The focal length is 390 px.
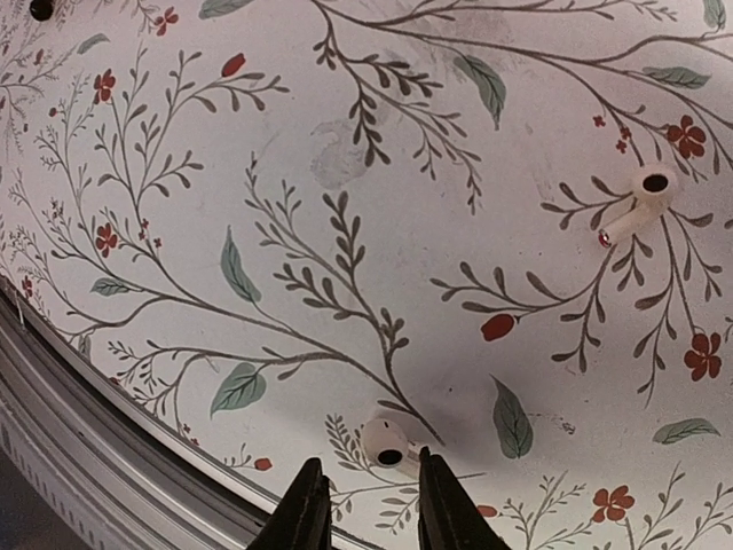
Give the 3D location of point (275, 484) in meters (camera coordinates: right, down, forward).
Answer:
(-0.037, 0.085, 0.139)

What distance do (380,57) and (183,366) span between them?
0.137m

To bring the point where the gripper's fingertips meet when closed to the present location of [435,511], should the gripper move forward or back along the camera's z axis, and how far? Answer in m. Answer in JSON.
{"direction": "back", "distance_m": 0.022}

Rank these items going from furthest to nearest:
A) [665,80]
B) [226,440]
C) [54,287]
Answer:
1. [54,287]
2. [226,440]
3. [665,80]

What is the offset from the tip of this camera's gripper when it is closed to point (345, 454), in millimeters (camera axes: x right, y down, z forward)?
(-10, 13, 37)

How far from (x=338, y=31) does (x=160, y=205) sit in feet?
0.313

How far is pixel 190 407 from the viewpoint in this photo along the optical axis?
14.5 centimetres

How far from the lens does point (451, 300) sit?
0.117m

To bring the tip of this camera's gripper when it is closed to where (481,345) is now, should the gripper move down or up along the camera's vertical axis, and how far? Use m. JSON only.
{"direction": "up", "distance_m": 0.030}

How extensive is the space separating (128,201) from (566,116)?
0.171 m

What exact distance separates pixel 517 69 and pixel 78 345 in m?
0.229

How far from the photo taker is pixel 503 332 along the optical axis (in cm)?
11.4

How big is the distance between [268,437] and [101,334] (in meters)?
0.098

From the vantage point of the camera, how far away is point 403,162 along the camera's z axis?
0.385 ft

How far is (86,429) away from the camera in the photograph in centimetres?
16.9

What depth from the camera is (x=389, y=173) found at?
0.389 ft

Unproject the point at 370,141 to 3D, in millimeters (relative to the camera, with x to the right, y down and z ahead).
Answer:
(1, -41, 119)

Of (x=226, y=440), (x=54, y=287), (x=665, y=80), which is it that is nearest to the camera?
(x=665, y=80)

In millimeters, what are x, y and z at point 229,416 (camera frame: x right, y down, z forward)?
(-55, 57, 141)

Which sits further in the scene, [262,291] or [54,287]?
[54,287]

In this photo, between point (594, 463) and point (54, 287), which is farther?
point (54, 287)

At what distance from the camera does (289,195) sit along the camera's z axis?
0.417 ft

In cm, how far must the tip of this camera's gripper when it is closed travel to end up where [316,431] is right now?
4.4

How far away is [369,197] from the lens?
12.1 centimetres

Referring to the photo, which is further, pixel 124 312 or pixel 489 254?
pixel 124 312

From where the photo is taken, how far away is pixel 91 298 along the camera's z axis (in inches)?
6.17
